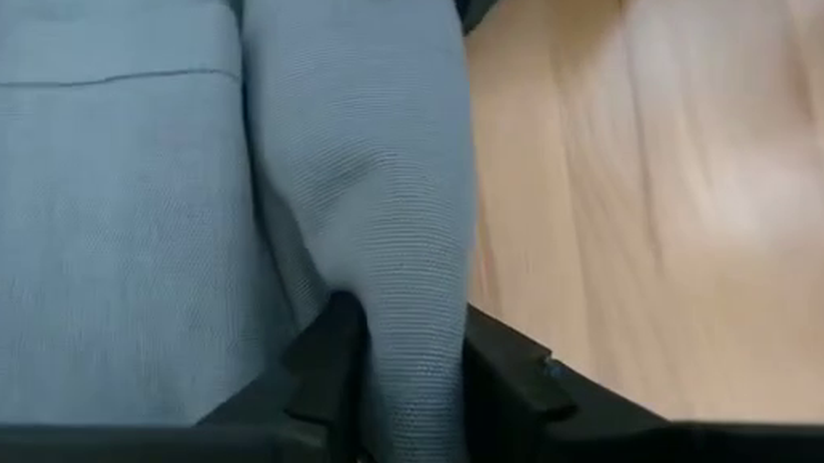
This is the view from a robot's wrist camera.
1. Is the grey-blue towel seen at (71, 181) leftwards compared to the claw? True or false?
true
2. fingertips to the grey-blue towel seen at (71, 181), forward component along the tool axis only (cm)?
0.8 cm
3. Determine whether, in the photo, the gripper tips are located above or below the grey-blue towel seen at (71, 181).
below
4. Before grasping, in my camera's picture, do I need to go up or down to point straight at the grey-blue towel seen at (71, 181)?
up
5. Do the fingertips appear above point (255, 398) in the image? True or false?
true
